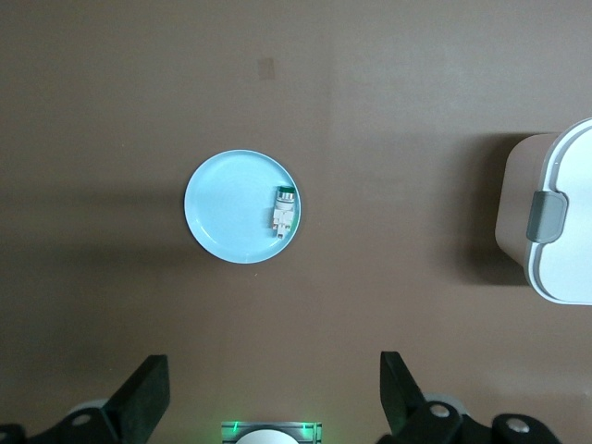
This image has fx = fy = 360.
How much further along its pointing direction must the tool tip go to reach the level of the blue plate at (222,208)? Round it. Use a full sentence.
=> Looking down the gripper's axis, the fingertips are behind the blue plate at (222,208) by 17 inches.
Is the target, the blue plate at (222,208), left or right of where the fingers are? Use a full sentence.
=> The side of the gripper that the blue plate at (222,208) is on is the left.
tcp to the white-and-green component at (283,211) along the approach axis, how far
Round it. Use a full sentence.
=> Counting only the direction the gripper points, the white-and-green component at (283,211) is ahead of the jaw tips by 16 inches.
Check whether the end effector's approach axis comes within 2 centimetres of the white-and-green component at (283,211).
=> No.
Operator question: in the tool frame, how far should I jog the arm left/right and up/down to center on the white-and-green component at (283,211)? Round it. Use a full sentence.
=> The alignment correction needed for the white-and-green component at (283,211) in the gripper's own frame is 1 inch to the left and 2 inches up.
